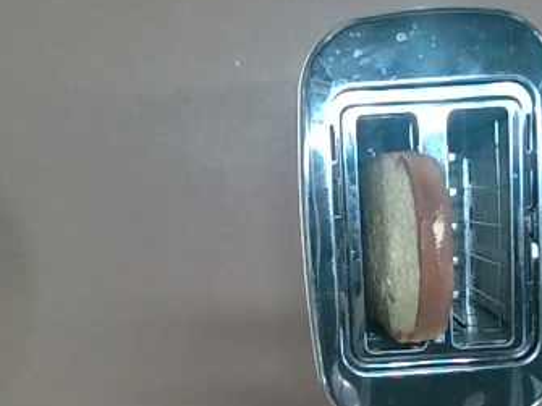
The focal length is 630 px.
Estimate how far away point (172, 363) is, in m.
0.563
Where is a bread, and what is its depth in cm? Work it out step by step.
Location: (405, 198)
Edges: (403, 153), (411, 342)
Size in the image = sqrt((411 - 403)^2 + (342 - 153)^2) = 189 px
True size ≈ 10.2 cm
Distance = focal length * true size / size in the image = 630 * 10.2 / 189 = 34.0 cm
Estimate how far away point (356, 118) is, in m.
0.362
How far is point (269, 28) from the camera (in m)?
0.524
